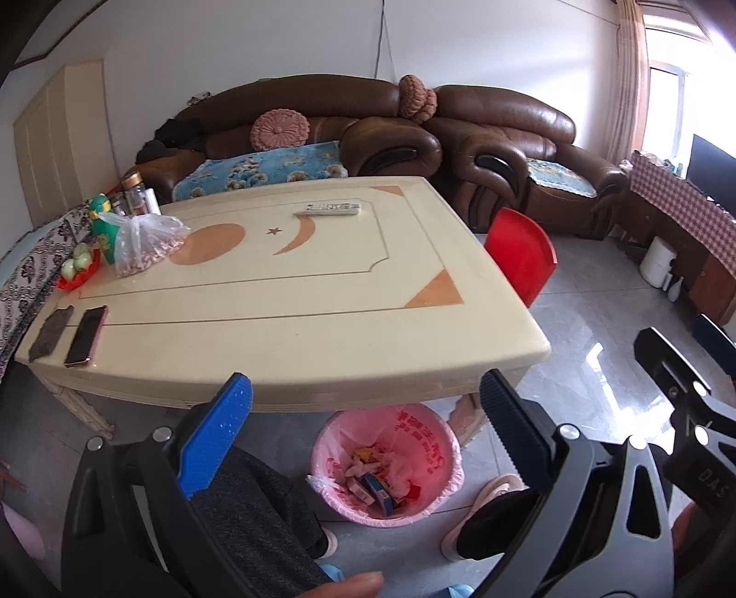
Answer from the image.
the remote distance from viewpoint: 685 millimetres
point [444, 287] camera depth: 477 millimetres
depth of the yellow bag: not in this picture
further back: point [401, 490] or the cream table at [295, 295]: point [401, 490]
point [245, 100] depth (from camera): 1439 millimetres
